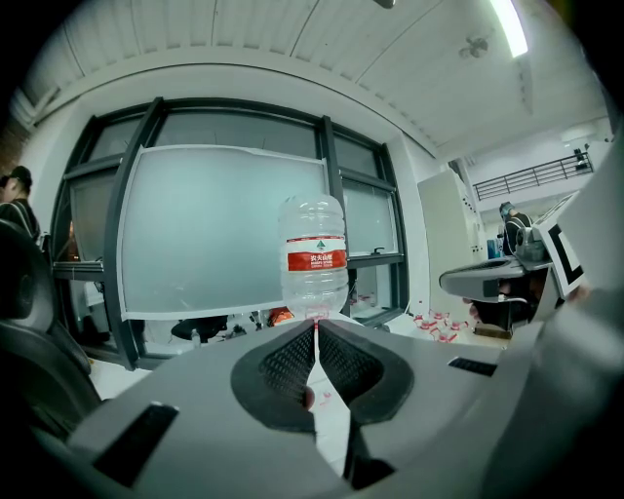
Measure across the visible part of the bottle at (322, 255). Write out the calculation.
True span: about 19.7 cm
Edges: (282, 257), (345, 255)
Span in the image = sqrt((345 - 282)^2 + (257 - 255)^2) = 63 px
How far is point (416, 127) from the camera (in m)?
1.499
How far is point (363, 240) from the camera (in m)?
1.319
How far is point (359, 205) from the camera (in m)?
1.347
